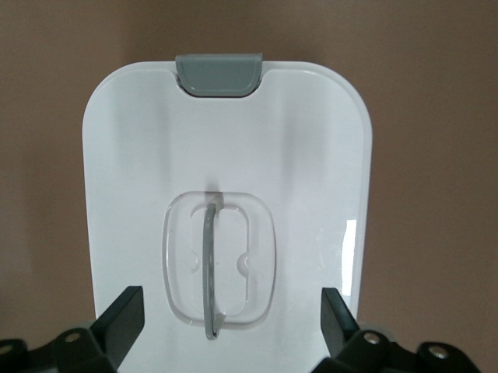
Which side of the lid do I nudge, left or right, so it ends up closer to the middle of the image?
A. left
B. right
A
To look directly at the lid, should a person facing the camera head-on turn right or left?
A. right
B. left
A
